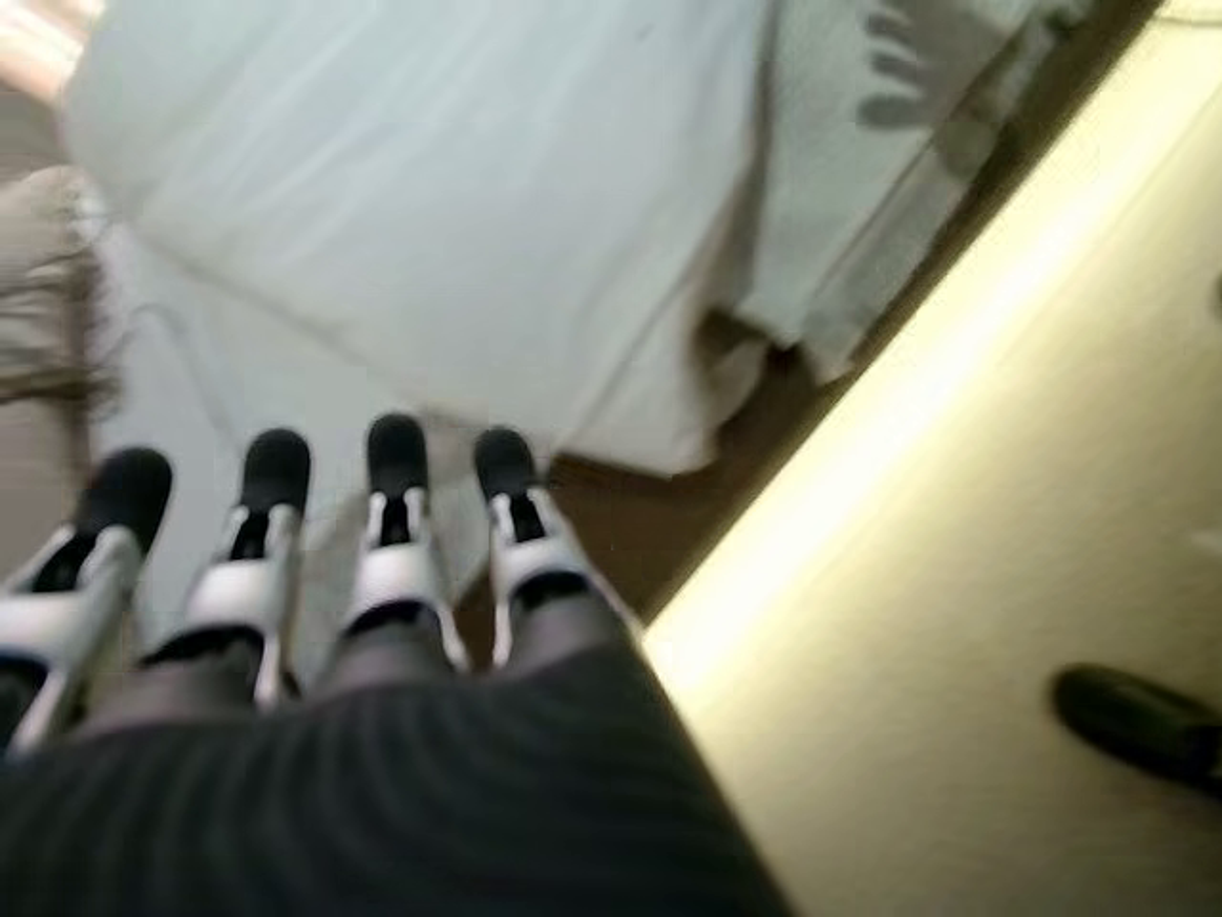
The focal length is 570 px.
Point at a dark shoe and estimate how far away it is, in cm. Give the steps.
Position in the image: (1146, 723)
Edge pixels: (1127, 763), (1158, 682)
Apparent size = √((1158 − 1127)² + (763 − 682)²) = 87 px
Actual size ≈ 7.4 cm
Distance = focal length × actual size / apparent size = 570 × 7.4 / 87 = 48.5 cm
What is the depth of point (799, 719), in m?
0.568
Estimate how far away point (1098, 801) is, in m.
0.487
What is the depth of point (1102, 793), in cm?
48.6
